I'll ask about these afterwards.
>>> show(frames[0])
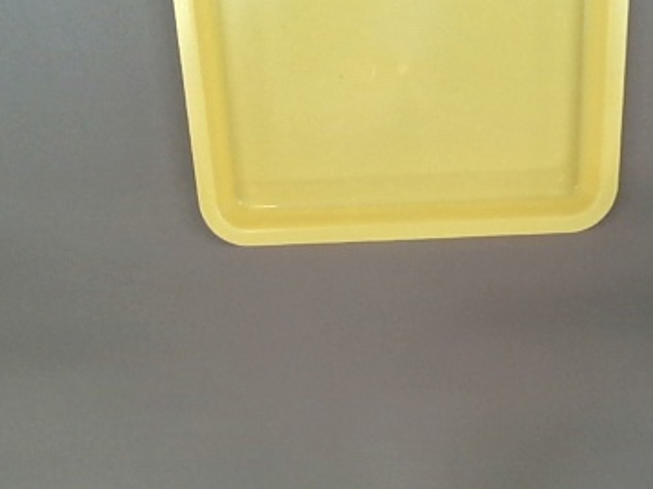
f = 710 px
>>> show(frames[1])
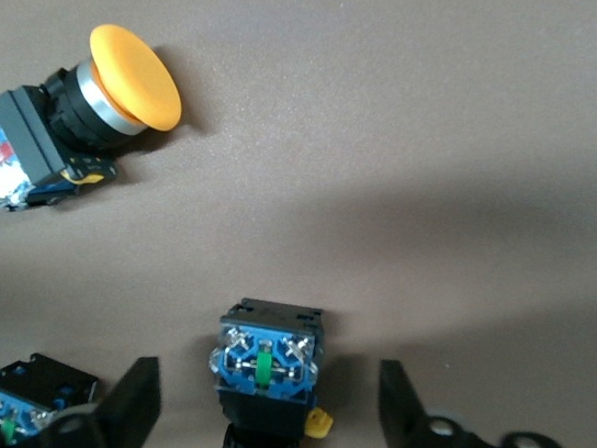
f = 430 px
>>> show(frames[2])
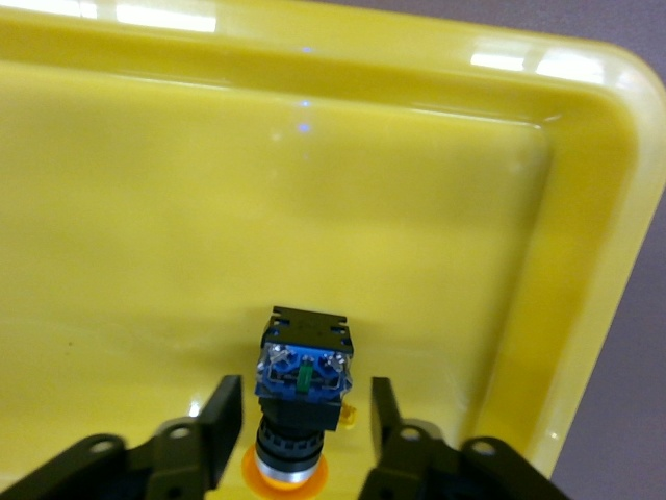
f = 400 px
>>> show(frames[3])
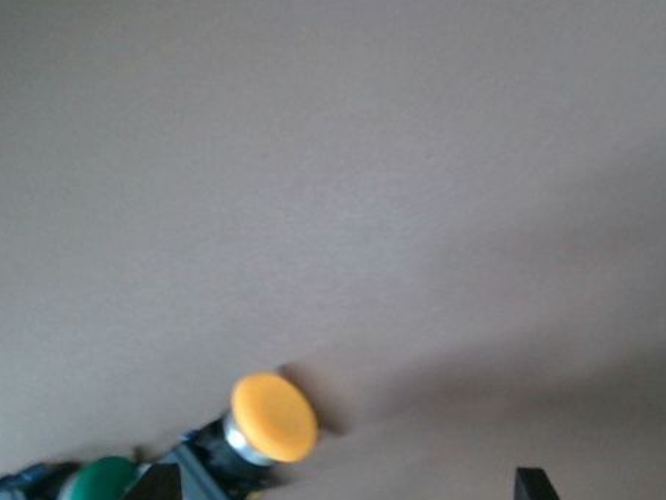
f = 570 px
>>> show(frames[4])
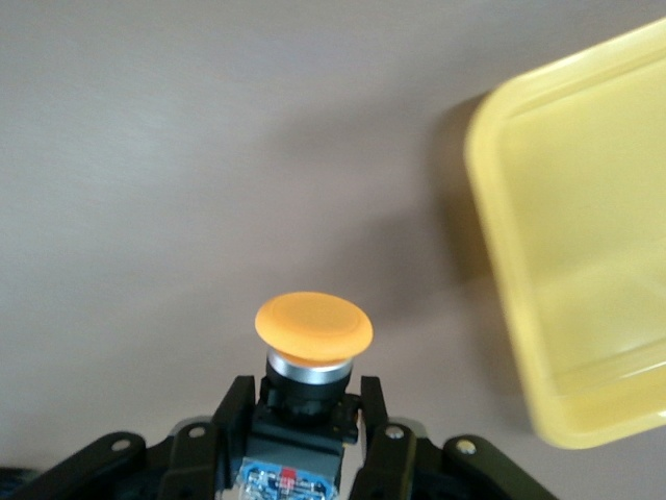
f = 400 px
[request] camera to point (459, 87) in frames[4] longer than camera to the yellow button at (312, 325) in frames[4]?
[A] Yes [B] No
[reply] [A]
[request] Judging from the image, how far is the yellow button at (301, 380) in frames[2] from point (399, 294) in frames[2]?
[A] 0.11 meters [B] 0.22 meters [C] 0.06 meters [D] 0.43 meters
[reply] [C]
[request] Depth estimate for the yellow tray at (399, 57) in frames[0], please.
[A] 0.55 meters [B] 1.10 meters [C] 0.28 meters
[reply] [A]
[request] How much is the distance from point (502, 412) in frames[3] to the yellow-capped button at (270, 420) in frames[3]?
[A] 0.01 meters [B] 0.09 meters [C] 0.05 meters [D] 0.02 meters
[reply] [B]
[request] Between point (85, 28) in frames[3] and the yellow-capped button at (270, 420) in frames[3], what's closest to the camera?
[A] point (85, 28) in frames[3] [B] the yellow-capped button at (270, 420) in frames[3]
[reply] [B]
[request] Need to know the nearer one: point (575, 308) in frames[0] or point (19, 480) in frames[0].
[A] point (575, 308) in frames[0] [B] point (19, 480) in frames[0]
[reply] [A]
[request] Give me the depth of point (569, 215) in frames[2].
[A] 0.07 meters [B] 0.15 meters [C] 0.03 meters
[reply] [B]
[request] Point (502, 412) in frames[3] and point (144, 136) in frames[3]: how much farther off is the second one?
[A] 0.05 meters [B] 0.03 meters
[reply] [A]
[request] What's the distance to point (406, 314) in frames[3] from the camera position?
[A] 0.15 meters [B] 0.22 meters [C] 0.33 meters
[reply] [B]
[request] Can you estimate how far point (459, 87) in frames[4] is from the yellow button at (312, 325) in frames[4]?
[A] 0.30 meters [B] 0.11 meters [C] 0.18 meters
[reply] [C]
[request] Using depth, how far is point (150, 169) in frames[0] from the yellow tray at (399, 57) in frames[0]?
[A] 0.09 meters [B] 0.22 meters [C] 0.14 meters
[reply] [B]
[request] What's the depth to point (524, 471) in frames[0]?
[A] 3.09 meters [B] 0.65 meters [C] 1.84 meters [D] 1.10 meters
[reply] [B]
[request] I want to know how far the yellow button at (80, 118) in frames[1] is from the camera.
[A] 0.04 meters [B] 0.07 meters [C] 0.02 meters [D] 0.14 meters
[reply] [D]
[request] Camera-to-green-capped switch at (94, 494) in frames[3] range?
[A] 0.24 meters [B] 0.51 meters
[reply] [A]
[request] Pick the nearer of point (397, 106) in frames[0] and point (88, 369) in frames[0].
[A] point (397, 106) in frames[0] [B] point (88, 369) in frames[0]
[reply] [A]
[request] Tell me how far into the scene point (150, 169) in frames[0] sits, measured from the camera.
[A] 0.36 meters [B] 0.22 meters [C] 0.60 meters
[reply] [C]
